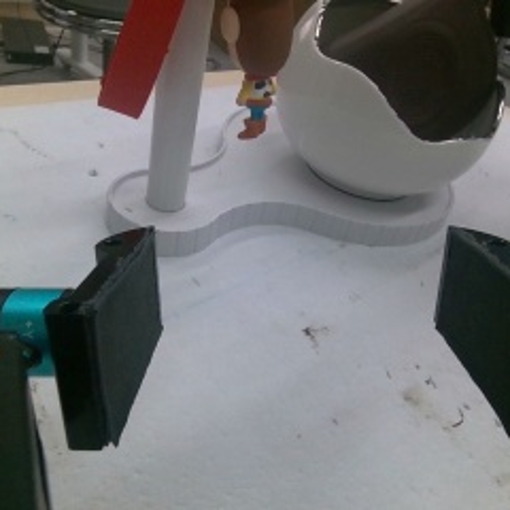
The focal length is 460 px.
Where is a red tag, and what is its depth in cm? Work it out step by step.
Pixel: (139, 54)
Edges: (115, 43), (163, 61)
Apparent span = √((163 - 115)² + (61 - 43)²) = 51 px
Real span ≈ 1.8 cm
Depth = focal length × real span / apparent span = 460 × 1.8 / 51 = 16.2 cm
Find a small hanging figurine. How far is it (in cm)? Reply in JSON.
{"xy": [256, 100], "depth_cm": 18.2}
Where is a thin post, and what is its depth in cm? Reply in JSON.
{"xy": [175, 117], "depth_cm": 20.5}
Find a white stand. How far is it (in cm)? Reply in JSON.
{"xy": [287, 217], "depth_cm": 26.9}
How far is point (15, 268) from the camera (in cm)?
20.0
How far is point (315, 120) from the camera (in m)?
0.251
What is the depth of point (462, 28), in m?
0.258
